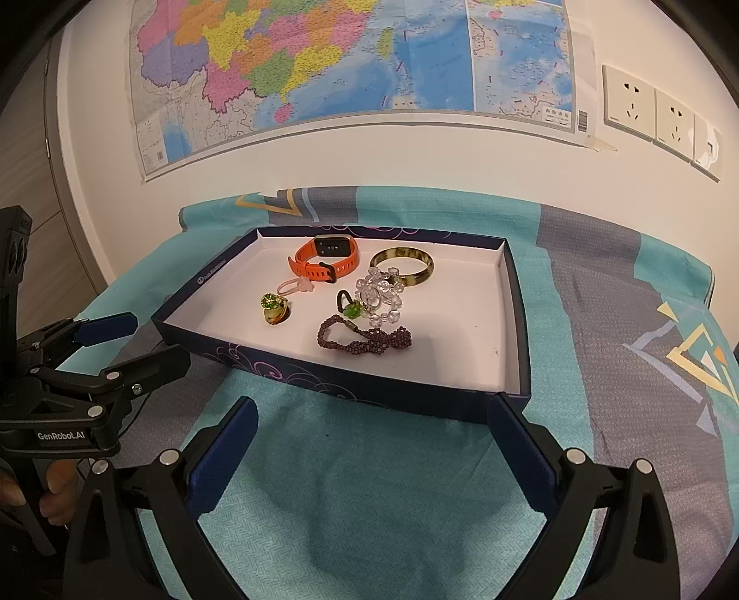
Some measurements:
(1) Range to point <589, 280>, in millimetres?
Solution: 231 mm.
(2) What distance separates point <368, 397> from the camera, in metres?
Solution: 0.157 m.
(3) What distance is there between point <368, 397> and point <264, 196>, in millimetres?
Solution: 408 mm.
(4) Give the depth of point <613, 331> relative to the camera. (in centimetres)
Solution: 18.0 cm.
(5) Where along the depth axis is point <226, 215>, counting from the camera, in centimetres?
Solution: 46.5 cm.
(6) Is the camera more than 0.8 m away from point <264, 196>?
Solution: Nope.
